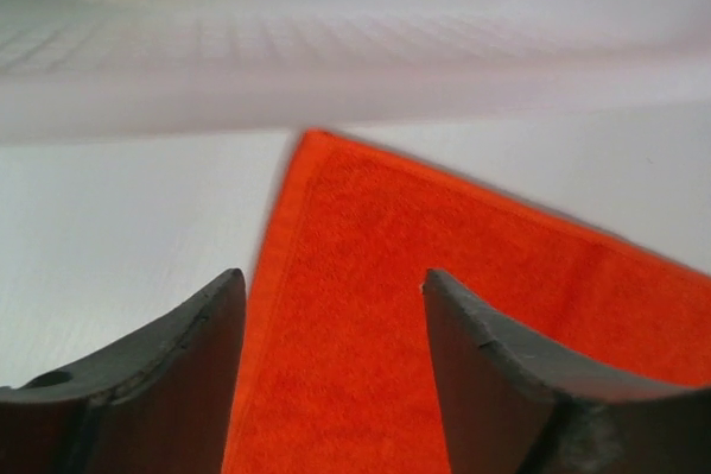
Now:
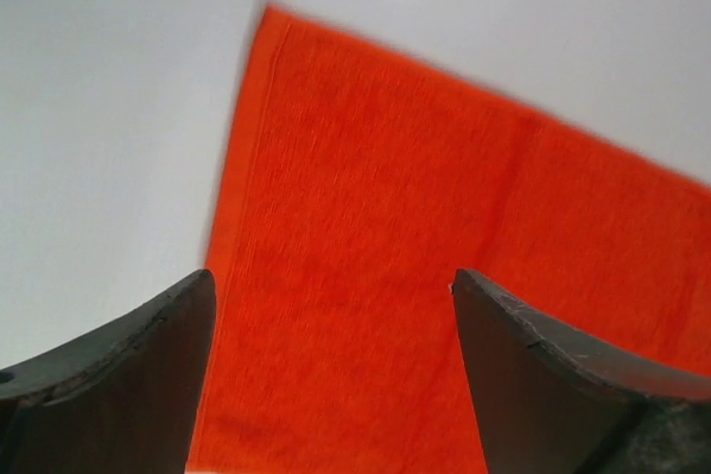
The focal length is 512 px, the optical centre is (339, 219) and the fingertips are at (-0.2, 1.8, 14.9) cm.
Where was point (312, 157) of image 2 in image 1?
[345, 286]
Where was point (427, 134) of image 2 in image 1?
[478, 262]
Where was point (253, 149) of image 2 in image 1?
[281, 277]
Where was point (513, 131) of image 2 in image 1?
[575, 258]
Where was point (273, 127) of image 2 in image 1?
[305, 255]
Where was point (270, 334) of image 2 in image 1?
[285, 458]
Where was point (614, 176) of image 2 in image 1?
[686, 306]
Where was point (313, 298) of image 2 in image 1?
[334, 425]
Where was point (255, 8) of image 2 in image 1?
[294, 134]
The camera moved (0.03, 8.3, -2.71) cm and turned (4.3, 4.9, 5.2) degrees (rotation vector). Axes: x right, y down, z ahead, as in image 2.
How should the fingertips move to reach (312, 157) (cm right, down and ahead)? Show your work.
Same point in image 1: (345, 286)
Lens distortion: small
Without the rotation = (345, 286) rotated by (-4.3, -4.9, -5.2) degrees = (309, 327)
Parallax in y = 327 - 157 = 170 px
Pixels from centre = 327 - 219 = 108 px
Depth = (focal length · move down - pixels from centre · move ahead) / parallax = (512 · 8.3 - 108 · (-2.71)) / 170 = (4249.6 - (-292.68)) / 170 = 4542.28 / 170 = 26.7 cm
Right of the camera = (x - centre x) · depth / focal length = (312 - 339) · 26.7 / 512 = -1.4 cm
Down from the camera = (y - centre y) · depth / focal length = (157 - 219) · 26.7 / 512 = -3.2 cm
From the fingertips = (right, down, depth) - fingertips = (-1.4, -3.2, 26.7) - (-0.2, 1.8, 14.9) = (-1.2, -5.0, 11.8) cm
Is that point where the fingertips would close? no
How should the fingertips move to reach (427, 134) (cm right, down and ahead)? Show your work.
Same point in image 1: (478, 262)
Lens distortion: small
Without the rotation = (478, 262) rotated by (-4.3, -4.9, -5.2) degrees = (438, 289)
Parallax in y = 289 - 134 = 155 px
Pixels from centre = 289 - 219 = 70 px
Depth = (focal length · move down - pixels from centre · move ahead) / parallax = (512 · 8.3 - 70 · (-2.71)) / 155 = (4249.6 - (-189.7)) / 155 = 4439.3 / 155 = 28.6 cm
Right of the camera = (x - centre x) · depth / focal length = (427 - 339) · 28.6 / 512 = 4.9 cm
Down from the camera = (y - centre y) · depth / focal length = (134 - 219) · 28.6 / 512 = -4.7 cm
From the fingertips = (right, down, depth) - fingertips = (4.9, -4.7, 28.6) - (-0.2, 1.8, 14.9) = (5.1, -6.5, 13.7) cm
Is that point where the fingertips would close? no
